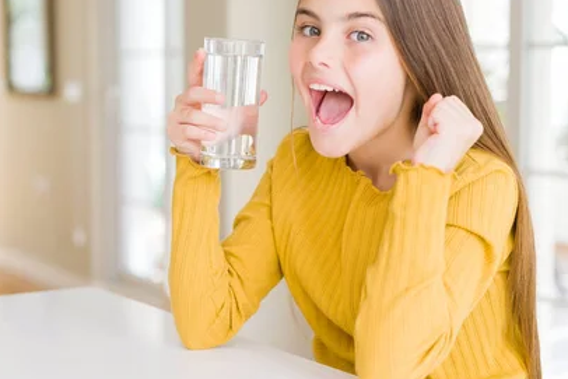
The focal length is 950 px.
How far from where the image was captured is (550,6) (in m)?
2.86

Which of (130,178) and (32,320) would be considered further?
(130,178)

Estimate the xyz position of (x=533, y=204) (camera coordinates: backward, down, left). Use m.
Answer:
(-2.97, 0.05, -0.78)

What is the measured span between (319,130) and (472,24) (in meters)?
2.02

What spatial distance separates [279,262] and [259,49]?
1.36ft

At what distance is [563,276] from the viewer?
2932mm

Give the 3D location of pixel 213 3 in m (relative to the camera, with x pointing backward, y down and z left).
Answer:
(-3.82, -0.75, 0.28)

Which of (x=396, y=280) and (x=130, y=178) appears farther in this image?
(x=130, y=178)

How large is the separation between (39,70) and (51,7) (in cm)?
41

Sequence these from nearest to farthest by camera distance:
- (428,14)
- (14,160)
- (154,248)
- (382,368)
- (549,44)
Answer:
(382,368) → (428,14) → (549,44) → (154,248) → (14,160)

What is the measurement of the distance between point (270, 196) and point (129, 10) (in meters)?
3.93

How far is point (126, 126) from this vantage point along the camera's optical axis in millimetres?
5265

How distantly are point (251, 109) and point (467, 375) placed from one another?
469mm

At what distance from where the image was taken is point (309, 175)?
1.46m

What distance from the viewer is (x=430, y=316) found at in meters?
1.11

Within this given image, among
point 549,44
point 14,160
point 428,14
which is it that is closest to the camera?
point 428,14

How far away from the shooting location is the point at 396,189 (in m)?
1.14

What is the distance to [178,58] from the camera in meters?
4.73

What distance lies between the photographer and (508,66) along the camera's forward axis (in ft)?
9.74

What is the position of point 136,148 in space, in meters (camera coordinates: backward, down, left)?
(-5.19, -0.22, 0.80)

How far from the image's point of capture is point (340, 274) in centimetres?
140

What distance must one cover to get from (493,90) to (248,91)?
2049 mm

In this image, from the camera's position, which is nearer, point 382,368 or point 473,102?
point 382,368
